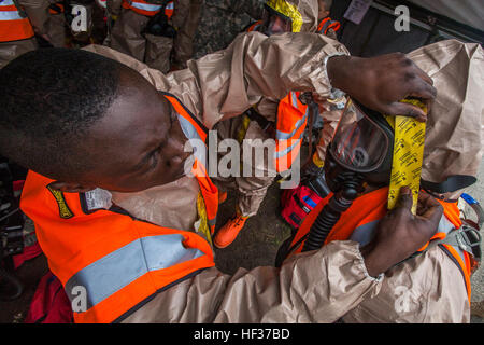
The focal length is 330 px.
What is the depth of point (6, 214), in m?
0.990
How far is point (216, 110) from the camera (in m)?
0.817
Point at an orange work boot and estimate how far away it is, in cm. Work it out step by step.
Location: (229, 231)
Edges: (215, 246), (242, 216)
Apparent size = sqrt((242 - 215)^2 + (246 - 216)^2) = 40 px
Physical size: about 17.8 cm
Distance = focal length * physical size / apparent size = 330 * 17.8 / 40 = 146.8 cm
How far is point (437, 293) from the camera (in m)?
0.593
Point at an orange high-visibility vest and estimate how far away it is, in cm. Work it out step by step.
Location: (115, 246)
Edges: (44, 252), (201, 237)
Apparent size = sqrt((201 - 44)^2 + (252 - 237)^2) = 158 px
Physical size: about 31.1 cm
Distance = focal length * physical size / apparent size = 330 * 31.1 / 158 = 65.0 cm
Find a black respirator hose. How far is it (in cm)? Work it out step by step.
Location: (333, 211)
Edges: (305, 250), (358, 174)
Apparent size = sqrt((358 - 305)^2 + (250 - 174)^2) = 93 px
Physical size: about 20.3 cm
Distance = focal length * physical size / apparent size = 330 * 20.3 / 93 = 72.0 cm
